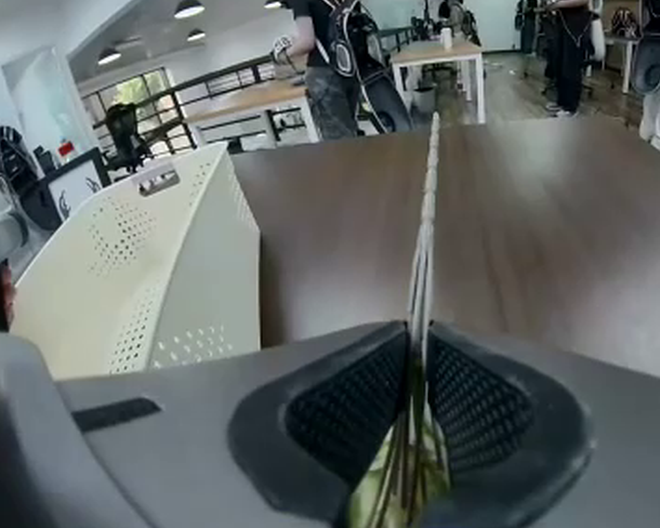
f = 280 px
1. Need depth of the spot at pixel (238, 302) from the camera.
That's 0.285m.
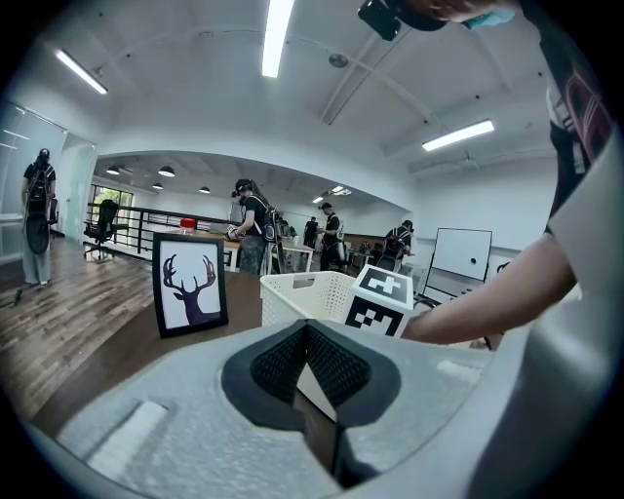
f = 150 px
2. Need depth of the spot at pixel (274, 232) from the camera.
That's 1.536m.
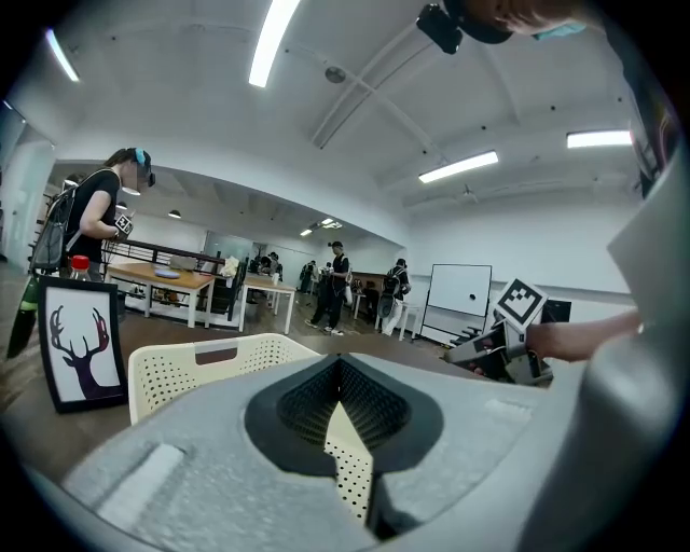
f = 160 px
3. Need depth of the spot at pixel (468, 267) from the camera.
That's 2.684m.
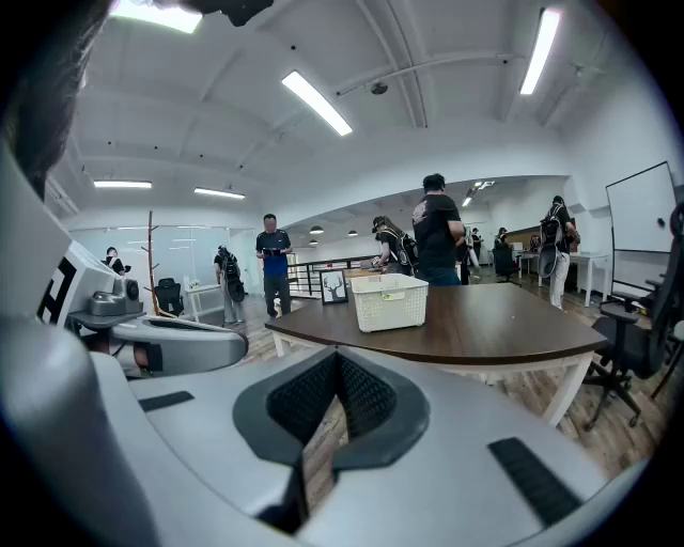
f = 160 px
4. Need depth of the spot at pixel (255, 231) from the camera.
That's 4.935m.
